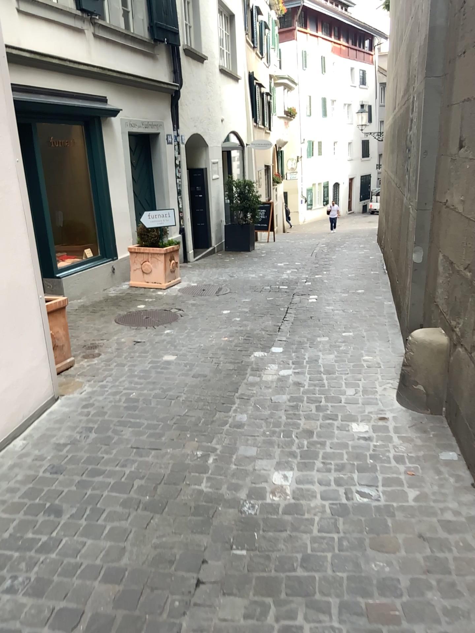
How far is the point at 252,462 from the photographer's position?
2756mm

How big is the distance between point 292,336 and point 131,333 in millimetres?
1513

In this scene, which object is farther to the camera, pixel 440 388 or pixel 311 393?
pixel 311 393

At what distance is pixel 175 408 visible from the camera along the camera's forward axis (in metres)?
3.42

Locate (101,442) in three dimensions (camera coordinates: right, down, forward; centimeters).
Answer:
(-76, 75, 298)

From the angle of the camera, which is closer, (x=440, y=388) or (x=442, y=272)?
(x=440, y=388)

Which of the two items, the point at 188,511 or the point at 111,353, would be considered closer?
the point at 188,511

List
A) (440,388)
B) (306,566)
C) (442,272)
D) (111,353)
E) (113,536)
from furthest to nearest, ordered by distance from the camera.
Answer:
1. (111,353)
2. (442,272)
3. (440,388)
4. (113,536)
5. (306,566)

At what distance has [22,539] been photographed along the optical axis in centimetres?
219

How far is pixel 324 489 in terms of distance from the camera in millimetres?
2480

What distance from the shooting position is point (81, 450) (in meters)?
2.90

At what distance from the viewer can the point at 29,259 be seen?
3104 mm

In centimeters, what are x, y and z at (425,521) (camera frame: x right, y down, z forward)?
(79, 89, 220)

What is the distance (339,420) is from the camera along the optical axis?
3.15m

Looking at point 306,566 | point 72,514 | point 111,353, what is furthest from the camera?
point 111,353

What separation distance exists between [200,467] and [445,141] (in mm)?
2504

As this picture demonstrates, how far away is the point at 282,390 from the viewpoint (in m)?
3.64

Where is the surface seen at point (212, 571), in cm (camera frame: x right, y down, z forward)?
(-9, 100, 200)

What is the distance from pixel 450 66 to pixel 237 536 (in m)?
2.99

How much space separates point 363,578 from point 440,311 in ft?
6.81

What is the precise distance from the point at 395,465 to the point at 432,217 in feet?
5.81

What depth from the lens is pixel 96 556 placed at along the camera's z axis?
2080 mm

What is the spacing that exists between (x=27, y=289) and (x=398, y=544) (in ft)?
7.80
